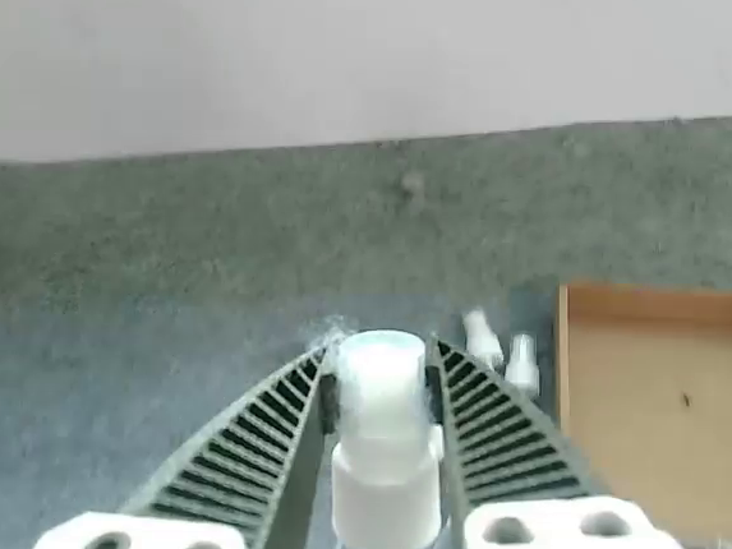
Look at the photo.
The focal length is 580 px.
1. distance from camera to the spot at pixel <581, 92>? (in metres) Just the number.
0.466
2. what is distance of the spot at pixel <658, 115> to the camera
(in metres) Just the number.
0.487
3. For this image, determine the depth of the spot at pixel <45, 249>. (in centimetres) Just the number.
49.8
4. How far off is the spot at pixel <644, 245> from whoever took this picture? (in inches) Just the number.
17.4
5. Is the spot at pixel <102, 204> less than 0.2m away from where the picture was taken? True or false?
false
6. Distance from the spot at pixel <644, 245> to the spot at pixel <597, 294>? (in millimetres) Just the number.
89
